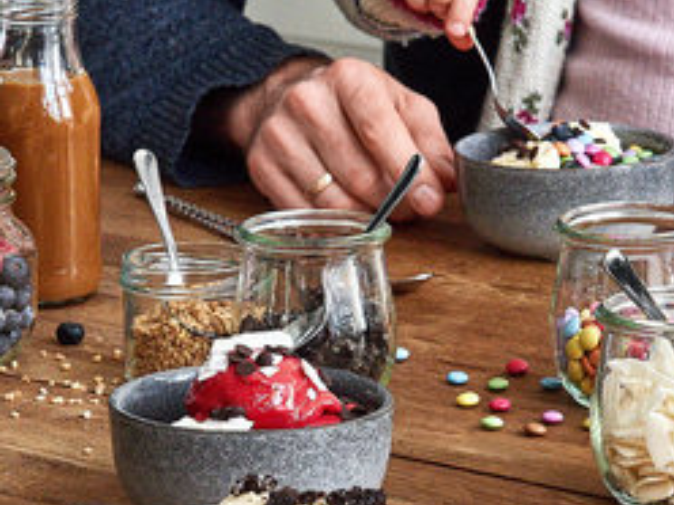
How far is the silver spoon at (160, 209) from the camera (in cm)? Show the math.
Edge pixels: (141, 149), (176, 285)
Real size across the line of sight ≈ 6.5 cm
Apparent size = √((176 − 141)² + (285 − 149)²) = 140 px
Focal length ≈ 3270 px
Distance = focal length × real size ÷ apparent size = 3270 × 6.5 ÷ 140 = 151.8 cm
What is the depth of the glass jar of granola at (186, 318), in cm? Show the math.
Edge pixels: (151, 243), (151, 374)
Real size across the line of sight ≈ 5.8 cm
Apparent size = 374 − 243 = 131 px
Distance = focal length × real size ÷ apparent size = 3270 × 5.8 ÷ 131 = 144.8 cm
